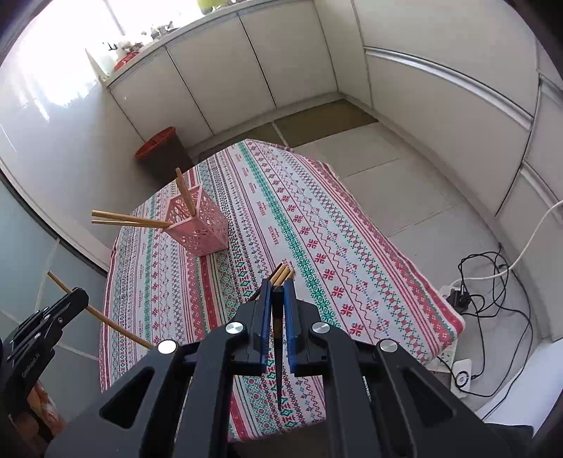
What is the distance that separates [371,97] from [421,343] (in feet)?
3.376

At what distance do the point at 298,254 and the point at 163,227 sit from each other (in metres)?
0.218

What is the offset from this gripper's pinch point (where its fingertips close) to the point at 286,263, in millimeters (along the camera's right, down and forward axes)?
(12, 10, 200)

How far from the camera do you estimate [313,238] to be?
340 mm

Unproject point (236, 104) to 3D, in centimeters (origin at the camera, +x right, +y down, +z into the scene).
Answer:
(-24.1, -73.8, 108.2)

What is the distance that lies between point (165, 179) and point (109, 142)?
39.2 centimetres

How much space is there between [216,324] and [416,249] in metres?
0.543

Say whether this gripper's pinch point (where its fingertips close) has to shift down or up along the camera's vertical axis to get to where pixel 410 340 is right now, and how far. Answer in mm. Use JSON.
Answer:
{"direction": "down", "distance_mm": 95}

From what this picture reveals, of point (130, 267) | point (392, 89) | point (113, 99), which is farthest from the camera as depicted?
point (113, 99)

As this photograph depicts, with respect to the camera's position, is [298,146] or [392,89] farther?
[298,146]

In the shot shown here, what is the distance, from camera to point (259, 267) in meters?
0.339

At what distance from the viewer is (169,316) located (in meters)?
0.336

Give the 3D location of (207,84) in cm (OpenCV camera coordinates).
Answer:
(-38.4, -80.9, 94.1)

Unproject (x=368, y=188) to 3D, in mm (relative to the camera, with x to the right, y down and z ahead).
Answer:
(320, -157, 709)

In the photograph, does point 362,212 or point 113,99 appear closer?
point 362,212

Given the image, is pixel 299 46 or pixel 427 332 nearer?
pixel 427 332

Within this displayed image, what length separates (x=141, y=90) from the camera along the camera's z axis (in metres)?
0.836

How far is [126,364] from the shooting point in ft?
0.966

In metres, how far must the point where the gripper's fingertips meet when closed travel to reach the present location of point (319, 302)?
0.169

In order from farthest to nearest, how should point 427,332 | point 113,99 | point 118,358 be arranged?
point 113,99, point 118,358, point 427,332

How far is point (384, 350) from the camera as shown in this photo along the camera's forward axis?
0.056m

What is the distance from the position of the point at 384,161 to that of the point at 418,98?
0.301 metres

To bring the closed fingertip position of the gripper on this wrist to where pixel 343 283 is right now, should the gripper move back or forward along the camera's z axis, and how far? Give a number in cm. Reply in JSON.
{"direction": "forward", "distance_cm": 15.2}

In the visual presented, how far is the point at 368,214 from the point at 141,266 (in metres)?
0.663

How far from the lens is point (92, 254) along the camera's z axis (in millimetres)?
453

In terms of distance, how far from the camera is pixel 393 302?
240mm

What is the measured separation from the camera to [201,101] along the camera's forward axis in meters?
1.009
